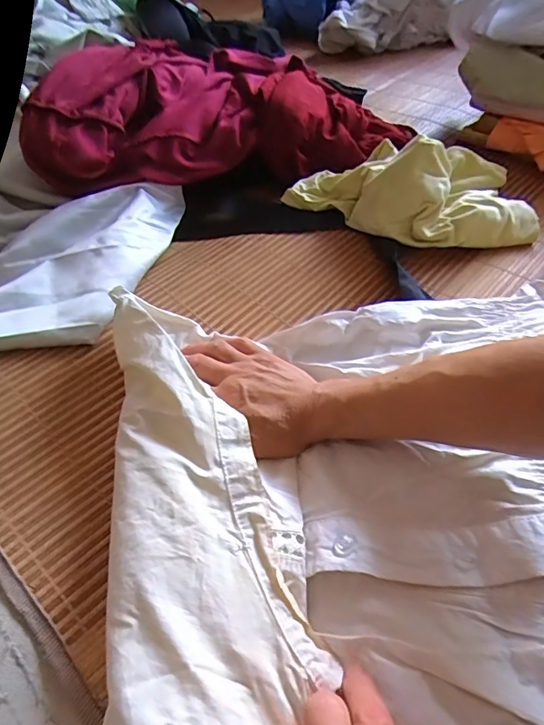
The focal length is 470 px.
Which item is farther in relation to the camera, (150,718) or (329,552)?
(329,552)

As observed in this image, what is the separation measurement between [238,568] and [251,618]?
1.08 inches

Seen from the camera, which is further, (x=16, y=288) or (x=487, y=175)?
(x=487, y=175)

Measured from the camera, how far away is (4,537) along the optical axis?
316mm

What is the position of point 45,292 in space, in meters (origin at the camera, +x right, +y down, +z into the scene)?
(-0.216, -0.067, 0.445)

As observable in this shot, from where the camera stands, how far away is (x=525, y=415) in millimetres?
258

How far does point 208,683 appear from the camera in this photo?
236 mm

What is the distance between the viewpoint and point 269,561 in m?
0.280

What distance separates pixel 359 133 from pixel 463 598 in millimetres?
540

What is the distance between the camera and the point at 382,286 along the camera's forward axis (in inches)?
18.26

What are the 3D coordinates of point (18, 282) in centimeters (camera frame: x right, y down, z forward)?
(-24.3, -7.7, 44.8)

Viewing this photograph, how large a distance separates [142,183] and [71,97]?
0.105 meters

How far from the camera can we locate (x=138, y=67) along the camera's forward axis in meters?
0.519

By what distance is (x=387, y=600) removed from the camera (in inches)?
10.76

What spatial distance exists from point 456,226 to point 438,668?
388mm

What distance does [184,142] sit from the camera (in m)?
0.518

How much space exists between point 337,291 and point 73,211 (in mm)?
289

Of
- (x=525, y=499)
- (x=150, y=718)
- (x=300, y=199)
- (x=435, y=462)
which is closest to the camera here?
(x=150, y=718)

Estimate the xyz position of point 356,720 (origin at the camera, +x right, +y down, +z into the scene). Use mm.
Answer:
(39, 164, 213)

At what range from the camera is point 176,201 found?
0.550m

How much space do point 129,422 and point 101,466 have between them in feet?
0.165

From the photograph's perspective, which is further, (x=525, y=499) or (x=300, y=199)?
(x=300, y=199)

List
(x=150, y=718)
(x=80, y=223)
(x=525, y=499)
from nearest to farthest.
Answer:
(x=150, y=718), (x=525, y=499), (x=80, y=223)
